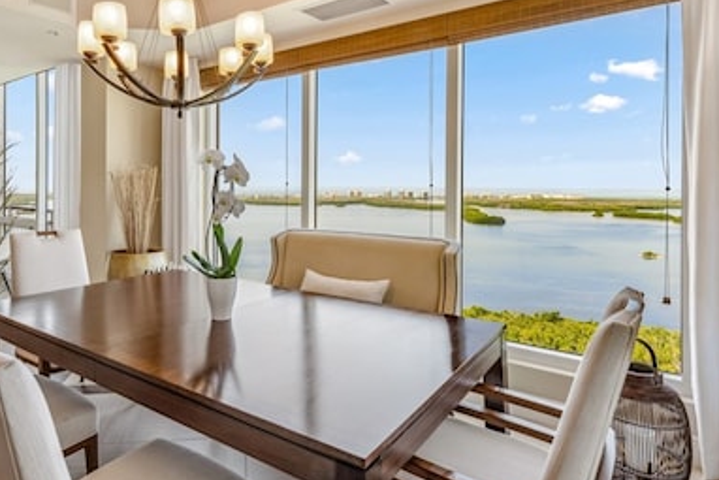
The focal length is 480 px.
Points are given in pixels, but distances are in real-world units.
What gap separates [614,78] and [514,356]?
5.32 feet

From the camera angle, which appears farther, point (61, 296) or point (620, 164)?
point (620, 164)

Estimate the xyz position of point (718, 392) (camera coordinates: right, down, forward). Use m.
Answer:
(1.48, 0.61, 2.38)

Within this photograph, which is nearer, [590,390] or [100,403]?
[590,390]

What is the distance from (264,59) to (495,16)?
4.89 feet

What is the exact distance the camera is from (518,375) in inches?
118

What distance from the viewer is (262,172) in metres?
4.00

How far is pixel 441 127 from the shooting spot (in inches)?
124

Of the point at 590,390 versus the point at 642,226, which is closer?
the point at 590,390

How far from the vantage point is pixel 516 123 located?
2.98 m

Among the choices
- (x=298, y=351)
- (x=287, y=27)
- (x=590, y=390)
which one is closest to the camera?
(x=590, y=390)

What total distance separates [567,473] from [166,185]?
12.0ft

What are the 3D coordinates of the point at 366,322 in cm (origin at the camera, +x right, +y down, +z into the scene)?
(1, 30, 194)

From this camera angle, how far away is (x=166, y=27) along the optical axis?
1.81 metres

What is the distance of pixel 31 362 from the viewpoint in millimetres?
2164

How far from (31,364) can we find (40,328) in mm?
814

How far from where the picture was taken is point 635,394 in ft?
7.32

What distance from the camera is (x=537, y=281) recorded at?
3.05 m

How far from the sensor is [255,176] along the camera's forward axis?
405 cm

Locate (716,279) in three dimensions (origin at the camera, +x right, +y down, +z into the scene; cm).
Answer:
(149, 14, 235)

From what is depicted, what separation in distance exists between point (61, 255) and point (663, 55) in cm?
337

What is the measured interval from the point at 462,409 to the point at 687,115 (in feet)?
5.66

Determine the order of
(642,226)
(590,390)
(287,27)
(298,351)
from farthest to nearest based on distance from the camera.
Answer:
(287,27)
(642,226)
(298,351)
(590,390)
